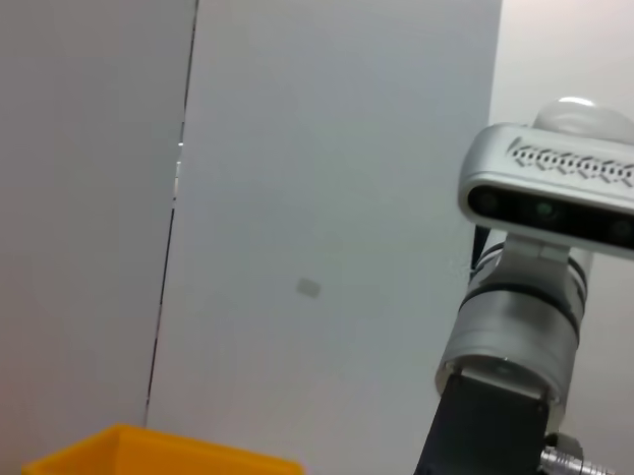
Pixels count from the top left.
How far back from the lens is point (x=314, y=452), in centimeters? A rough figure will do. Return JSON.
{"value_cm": 80}
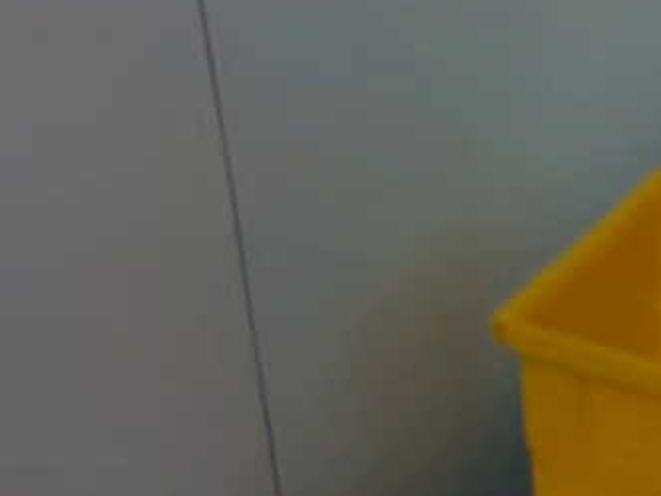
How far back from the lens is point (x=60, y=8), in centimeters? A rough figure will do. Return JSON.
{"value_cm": 33}
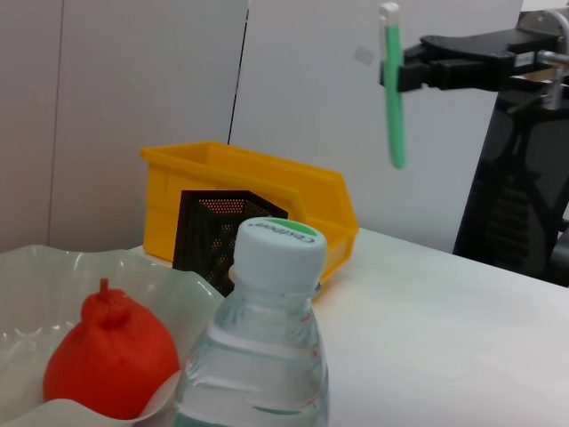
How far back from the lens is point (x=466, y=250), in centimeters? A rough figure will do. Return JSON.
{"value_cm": 174}
